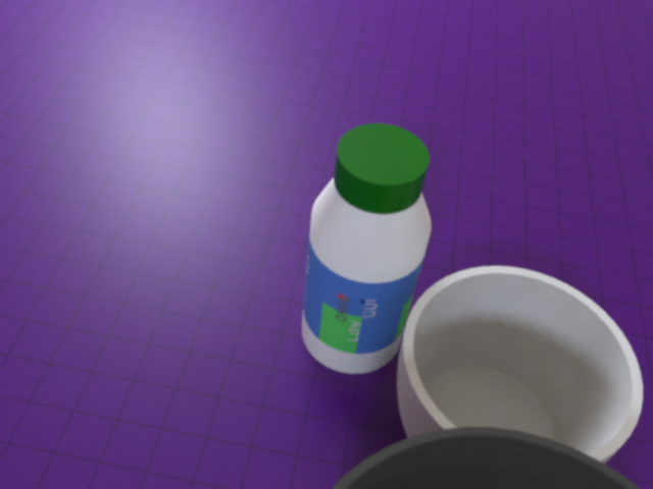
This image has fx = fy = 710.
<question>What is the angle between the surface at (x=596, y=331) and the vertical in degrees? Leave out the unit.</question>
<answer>2</answer>
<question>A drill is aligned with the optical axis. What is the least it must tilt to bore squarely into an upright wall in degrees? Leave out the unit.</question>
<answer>48</answer>
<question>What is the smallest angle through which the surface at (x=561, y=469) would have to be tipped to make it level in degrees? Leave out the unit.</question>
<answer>90</answer>
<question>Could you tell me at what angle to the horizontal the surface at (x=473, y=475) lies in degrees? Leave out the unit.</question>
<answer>90</answer>
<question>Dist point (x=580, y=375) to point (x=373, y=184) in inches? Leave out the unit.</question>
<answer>4.4</answer>
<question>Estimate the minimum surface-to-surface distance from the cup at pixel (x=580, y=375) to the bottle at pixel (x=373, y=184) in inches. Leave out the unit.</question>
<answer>0.3</answer>
